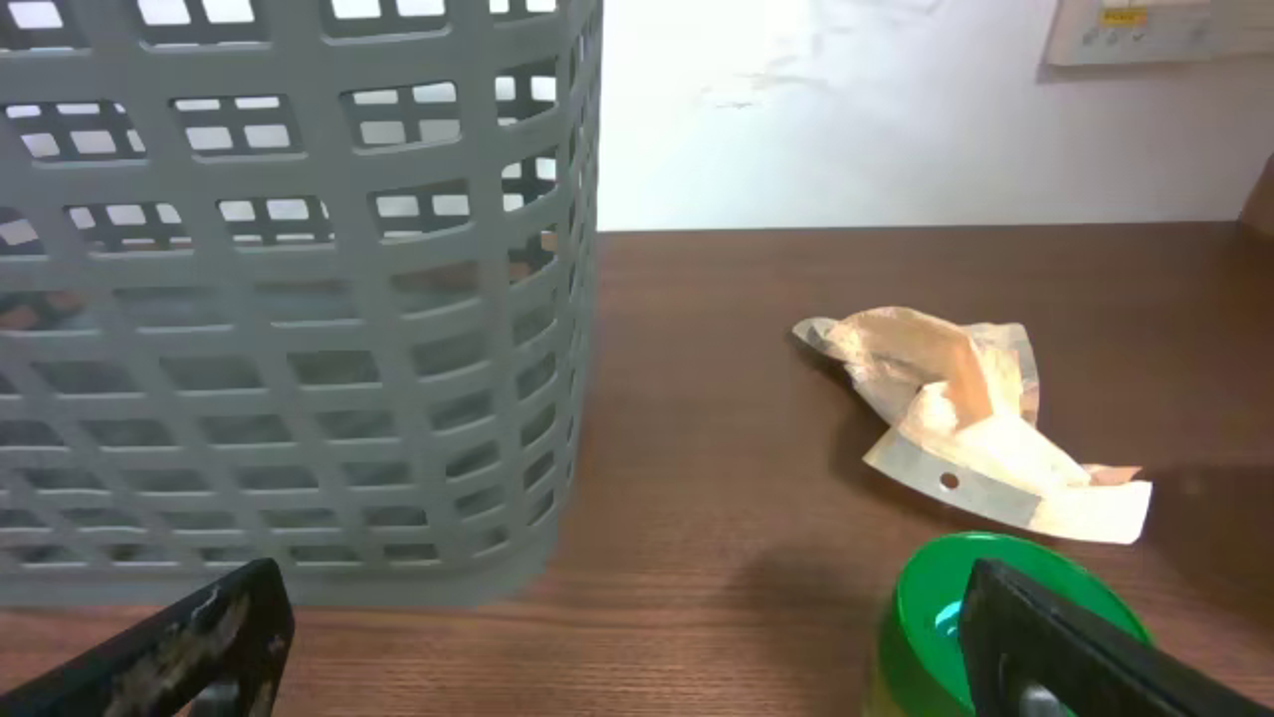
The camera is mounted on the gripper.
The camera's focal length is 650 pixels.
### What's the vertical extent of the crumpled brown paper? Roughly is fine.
approximately 58 mm

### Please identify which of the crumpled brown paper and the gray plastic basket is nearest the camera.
the gray plastic basket

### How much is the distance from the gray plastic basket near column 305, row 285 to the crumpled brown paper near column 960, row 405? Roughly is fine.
approximately 276 mm

